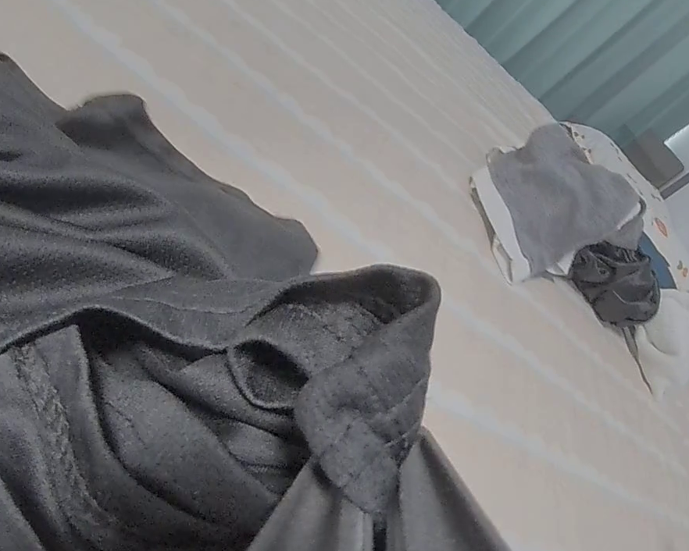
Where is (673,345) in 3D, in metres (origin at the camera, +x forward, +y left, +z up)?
(0.451, -0.443, -0.109)

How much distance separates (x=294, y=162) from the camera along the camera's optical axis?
0.265m

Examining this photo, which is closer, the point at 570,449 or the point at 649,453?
the point at 570,449

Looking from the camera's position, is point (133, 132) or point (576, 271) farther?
point (576, 271)

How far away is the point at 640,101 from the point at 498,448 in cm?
170.3

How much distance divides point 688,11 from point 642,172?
658mm

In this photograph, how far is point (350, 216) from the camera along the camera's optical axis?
274 mm

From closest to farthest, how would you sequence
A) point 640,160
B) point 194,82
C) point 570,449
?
1. point 194,82
2. point 570,449
3. point 640,160

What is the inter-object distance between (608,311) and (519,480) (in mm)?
328

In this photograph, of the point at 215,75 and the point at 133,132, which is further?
the point at 215,75

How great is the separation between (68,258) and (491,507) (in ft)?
0.822

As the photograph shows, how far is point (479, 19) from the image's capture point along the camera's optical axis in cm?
129.1

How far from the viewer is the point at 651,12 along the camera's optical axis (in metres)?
1.040

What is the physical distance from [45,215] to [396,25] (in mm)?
643

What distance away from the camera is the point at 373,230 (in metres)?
0.282

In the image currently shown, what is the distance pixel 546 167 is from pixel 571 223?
67mm

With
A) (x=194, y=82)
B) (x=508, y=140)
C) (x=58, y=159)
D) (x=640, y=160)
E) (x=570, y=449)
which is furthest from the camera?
(x=640, y=160)

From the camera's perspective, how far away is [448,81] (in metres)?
0.588

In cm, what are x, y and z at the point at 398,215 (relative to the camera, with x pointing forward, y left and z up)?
(31.0, -4.2, 4.6)

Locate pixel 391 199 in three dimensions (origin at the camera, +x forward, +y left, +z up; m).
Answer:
(0.316, -0.037, 0.060)

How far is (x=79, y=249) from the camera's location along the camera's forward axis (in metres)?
0.128

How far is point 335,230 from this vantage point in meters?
0.259

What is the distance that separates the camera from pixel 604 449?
13.02 inches
